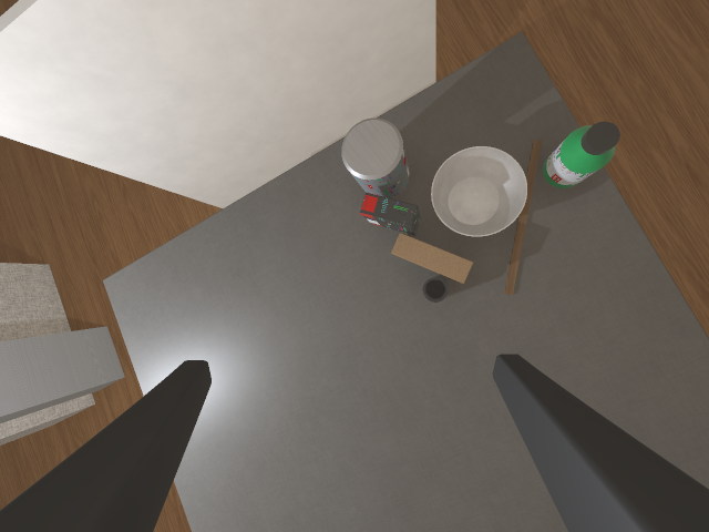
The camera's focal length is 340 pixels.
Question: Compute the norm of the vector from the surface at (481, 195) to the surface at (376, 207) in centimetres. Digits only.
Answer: 15.8

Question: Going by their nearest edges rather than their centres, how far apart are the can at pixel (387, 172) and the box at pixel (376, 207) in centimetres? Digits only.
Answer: 1.0

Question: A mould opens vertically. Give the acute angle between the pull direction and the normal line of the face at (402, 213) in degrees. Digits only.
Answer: 0

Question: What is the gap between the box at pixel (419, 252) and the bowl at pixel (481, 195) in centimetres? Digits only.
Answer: 2.6

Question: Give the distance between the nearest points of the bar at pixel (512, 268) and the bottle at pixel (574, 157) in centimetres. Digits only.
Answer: 0.8

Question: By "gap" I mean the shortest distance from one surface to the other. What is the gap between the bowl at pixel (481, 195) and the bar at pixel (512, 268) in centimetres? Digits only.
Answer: 2.3

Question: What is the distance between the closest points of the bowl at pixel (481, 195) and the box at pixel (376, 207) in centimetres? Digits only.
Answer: 1.8

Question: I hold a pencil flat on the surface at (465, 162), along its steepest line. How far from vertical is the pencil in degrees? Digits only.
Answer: 23

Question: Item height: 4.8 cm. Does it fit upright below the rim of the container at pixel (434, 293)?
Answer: No

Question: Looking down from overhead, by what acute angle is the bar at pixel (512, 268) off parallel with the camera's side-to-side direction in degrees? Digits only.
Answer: 79

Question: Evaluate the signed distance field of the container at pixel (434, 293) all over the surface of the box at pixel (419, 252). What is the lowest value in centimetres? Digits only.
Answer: 0.5

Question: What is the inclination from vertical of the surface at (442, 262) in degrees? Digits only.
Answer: 90

